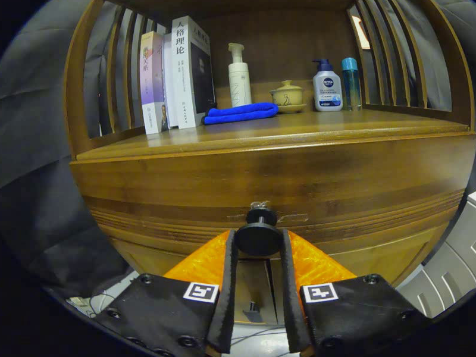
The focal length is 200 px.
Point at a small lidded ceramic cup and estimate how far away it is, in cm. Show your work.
Pixel: (287, 96)
Edge pixels: (271, 98), (303, 95)
Apparent size = sqrt((303 - 271)**2 + (98 - 95)**2) = 32 px
Real size ~ 6.7 cm
Distance from the camera = focal length * real size / apparent size = 200 * 6.7 / 32 = 41.9 cm
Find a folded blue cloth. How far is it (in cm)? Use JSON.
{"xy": [241, 112], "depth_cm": 33.0}
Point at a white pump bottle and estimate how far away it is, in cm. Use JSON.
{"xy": [238, 78], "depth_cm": 36.6}
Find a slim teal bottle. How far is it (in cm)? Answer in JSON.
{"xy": [351, 83], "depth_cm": 37.2}
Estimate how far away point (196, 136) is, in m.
0.198
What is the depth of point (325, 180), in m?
0.153
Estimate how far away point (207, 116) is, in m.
0.333
